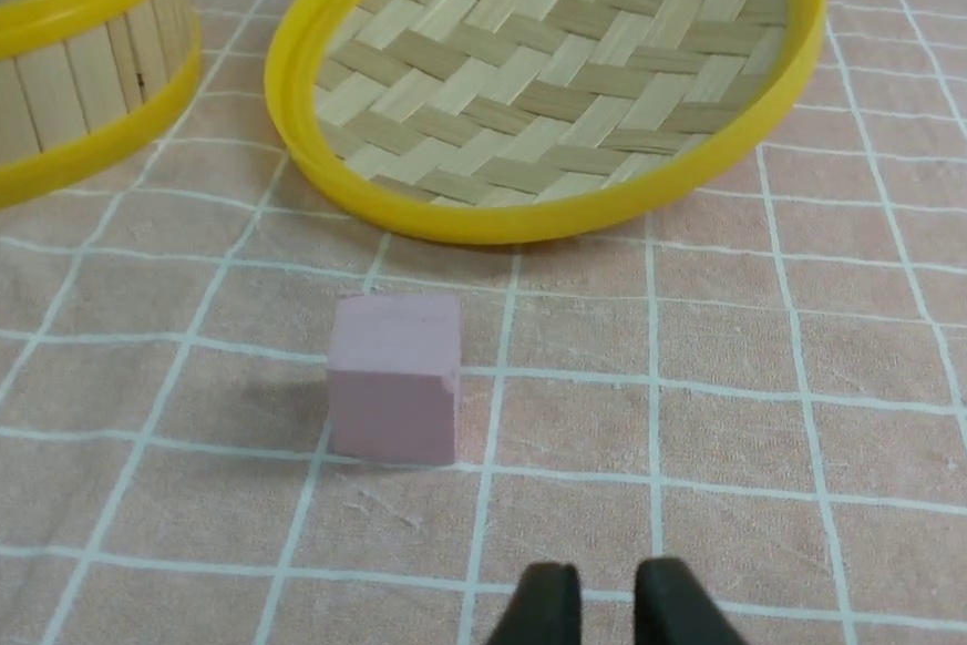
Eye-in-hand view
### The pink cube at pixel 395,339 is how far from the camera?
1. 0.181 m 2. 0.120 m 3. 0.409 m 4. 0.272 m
4

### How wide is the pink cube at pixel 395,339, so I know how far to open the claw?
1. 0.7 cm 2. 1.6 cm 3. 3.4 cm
3

